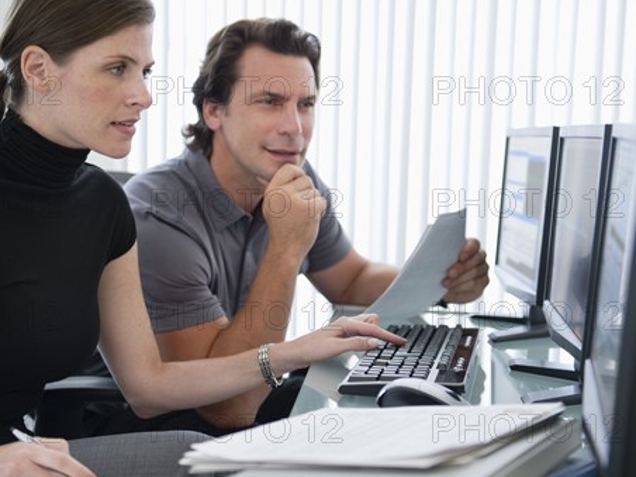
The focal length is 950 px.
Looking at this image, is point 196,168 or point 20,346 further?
point 196,168

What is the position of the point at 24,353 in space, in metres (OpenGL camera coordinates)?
(-0.41, -0.16, -1.32)

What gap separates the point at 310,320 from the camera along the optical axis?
143 inches

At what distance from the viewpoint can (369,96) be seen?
3542mm

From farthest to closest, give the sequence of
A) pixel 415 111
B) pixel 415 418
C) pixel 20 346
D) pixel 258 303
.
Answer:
1. pixel 415 111
2. pixel 258 303
3. pixel 20 346
4. pixel 415 418

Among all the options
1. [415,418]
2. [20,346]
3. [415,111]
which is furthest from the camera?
[415,111]

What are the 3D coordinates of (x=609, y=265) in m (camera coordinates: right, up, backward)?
(0.31, -0.03, -1.01)

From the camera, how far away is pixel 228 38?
211cm

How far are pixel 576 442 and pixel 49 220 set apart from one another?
844 millimetres

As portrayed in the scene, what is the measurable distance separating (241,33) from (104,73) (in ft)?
2.42

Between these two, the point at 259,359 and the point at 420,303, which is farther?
the point at 420,303

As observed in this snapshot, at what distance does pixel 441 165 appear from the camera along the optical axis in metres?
3.57

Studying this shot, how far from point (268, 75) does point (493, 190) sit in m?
1.70

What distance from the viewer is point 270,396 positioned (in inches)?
77.2

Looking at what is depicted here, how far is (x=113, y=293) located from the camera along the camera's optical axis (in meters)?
1.52

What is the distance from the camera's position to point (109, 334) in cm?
152

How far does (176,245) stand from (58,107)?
0.48 m

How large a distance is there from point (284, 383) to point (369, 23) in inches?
75.0

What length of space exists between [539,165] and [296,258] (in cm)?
51

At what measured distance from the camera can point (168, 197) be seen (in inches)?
74.5

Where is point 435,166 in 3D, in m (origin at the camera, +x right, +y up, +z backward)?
(0.44, 0.27, -3.57)

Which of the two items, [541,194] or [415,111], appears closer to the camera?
[541,194]

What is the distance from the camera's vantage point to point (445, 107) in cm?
353
